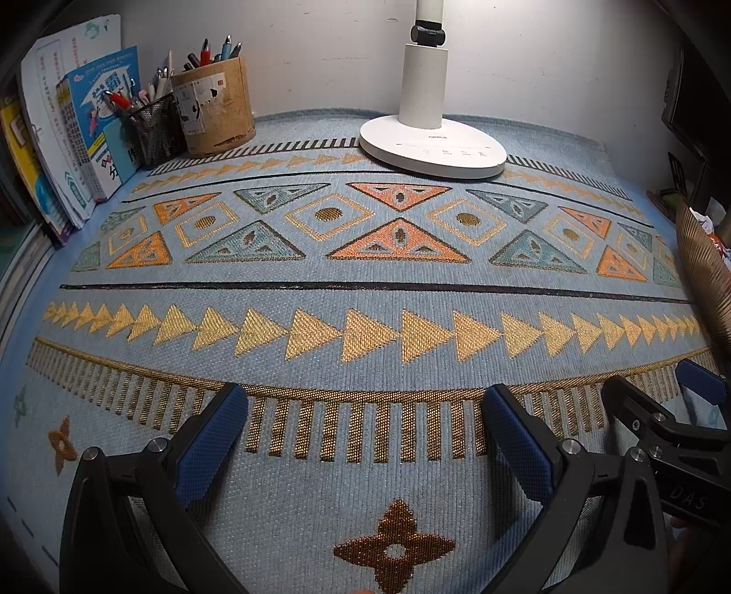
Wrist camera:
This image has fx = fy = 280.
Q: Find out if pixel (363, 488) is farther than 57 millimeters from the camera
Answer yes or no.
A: yes
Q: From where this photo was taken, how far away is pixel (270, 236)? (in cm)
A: Its depth is about 18 centimeters.
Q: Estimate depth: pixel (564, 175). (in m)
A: The depth is 0.26 meters.
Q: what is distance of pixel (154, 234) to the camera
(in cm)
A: 19 centimeters from the camera.
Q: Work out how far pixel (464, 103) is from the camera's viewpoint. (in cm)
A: 29 centimeters.
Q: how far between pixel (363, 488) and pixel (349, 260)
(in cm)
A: approx 12 centimeters
